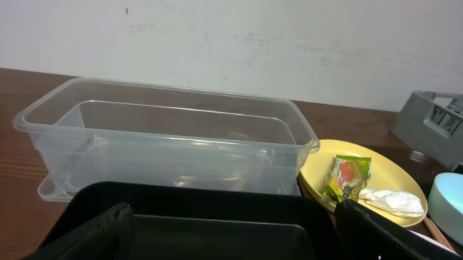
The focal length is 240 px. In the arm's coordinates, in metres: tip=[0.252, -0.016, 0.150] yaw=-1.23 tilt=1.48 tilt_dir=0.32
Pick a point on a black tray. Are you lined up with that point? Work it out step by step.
Black tray: pixel (210, 209)
Spot straight below the gripper: below the picture
Offset right in the picture ≈ -0.002 m
Offset up in the picture ≈ 0.122 m
Picture right, in the arm's axes = (cos(yaw), sin(yaw)) = (cos(-1.23), sin(-1.23)) = (0.334, -0.942)
Picture up, in the arm's axes = (-sin(yaw), cos(yaw)) = (0.942, 0.334)
Move = offset right · picture right + offset up · picture up = -0.002 · (0.334, -0.942) + 0.122 · (0.942, 0.334) = (0.114, 0.043) m
Goal = tip + move = (0.252, -0.016) + (0.114, 0.043) = (0.366, 0.027) m
Length of the move = √(0.114² + 0.043²) = 0.122 m
Lined up (within 0.02 m)? 0.122 ≥ 0.02, so no
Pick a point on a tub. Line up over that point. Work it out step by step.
Tub: pixel (166, 137)
Spot straight below the gripper: below the picture
Offset right in the picture ≈ -0.057 m
Offset up in the picture ≈ 0.133 m
Picture right, in the arm's axes = (cos(yaw), sin(yaw)) = (cos(-1.23), sin(-1.23)) = (0.334, -0.942)
Picture up, in the arm's axes = (-sin(yaw), cos(yaw)) = (0.942, 0.334)
Move = offset right · picture right + offset up · picture up = -0.057 · (0.334, -0.942) + 0.133 · (0.942, 0.334) = (0.106, 0.098) m
Goal = tip + move = (0.252, -0.016) + (0.106, 0.098) = (0.358, 0.082) m
Length of the move = √(0.106² + 0.098²) = 0.144 m
Lined up before moving (within 0.02 m)? 0.144 ≥ 0.02, so no
